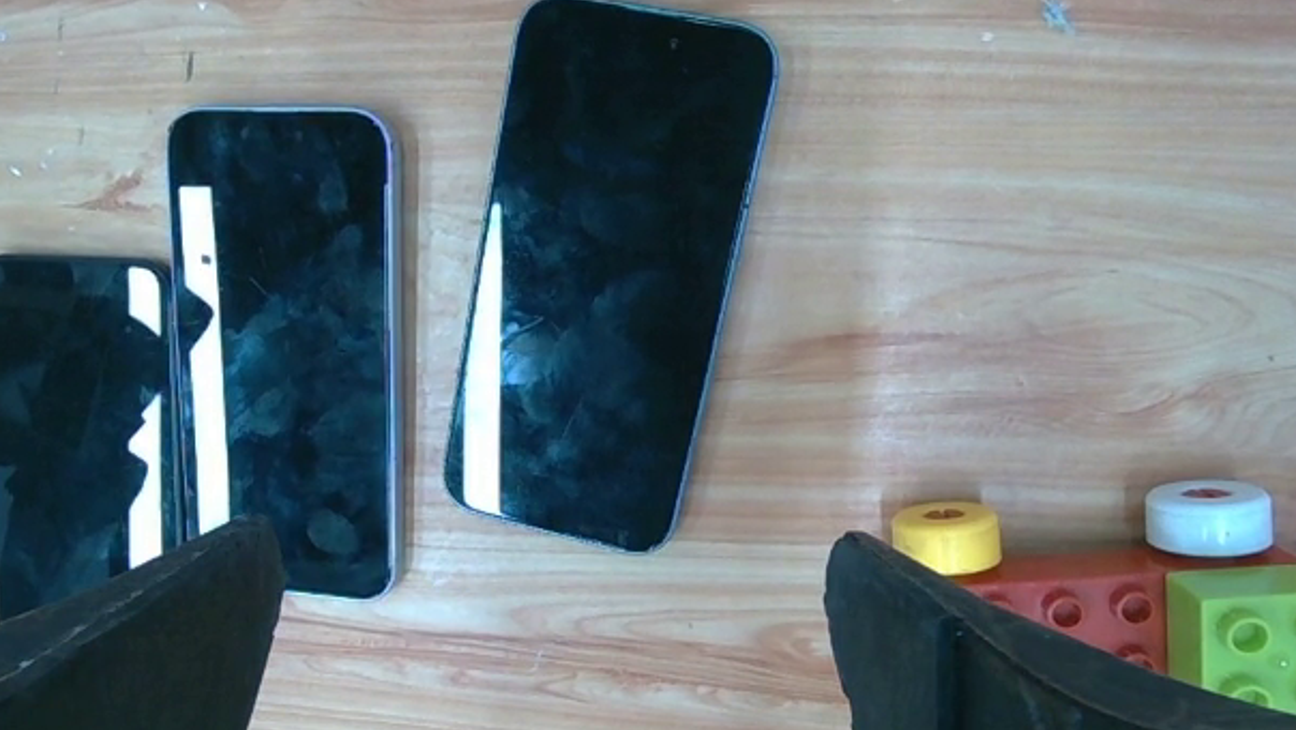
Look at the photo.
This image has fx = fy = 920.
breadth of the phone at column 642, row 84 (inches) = 2.7
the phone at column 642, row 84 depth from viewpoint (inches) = 9.6
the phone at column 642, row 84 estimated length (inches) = 5.7
